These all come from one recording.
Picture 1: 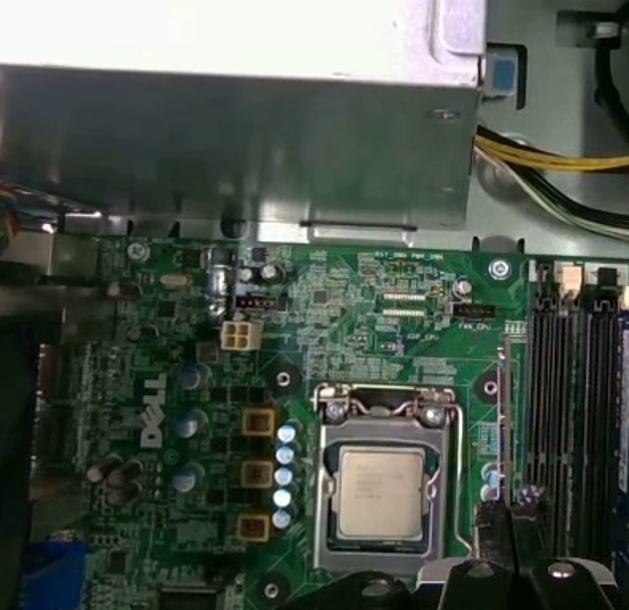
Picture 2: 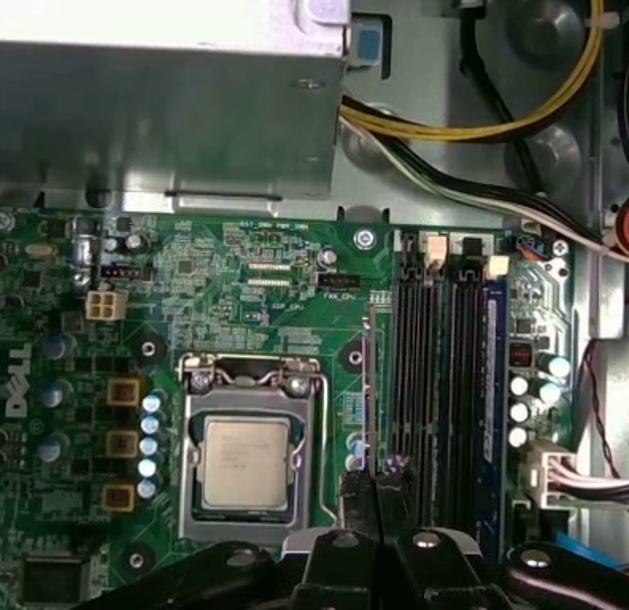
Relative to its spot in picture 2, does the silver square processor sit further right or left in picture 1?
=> right
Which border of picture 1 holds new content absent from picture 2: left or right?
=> left
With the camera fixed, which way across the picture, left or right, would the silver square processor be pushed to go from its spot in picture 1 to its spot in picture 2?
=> left
